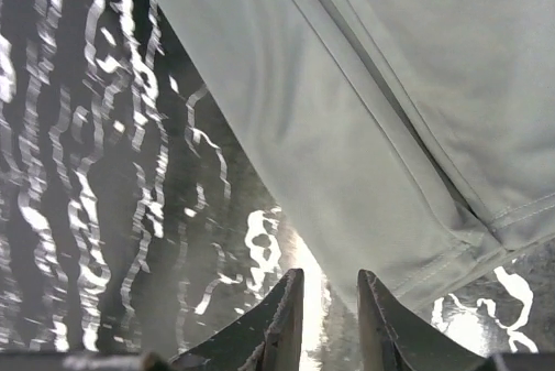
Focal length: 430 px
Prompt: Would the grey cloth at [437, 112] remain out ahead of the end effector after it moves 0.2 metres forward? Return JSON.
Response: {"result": false}

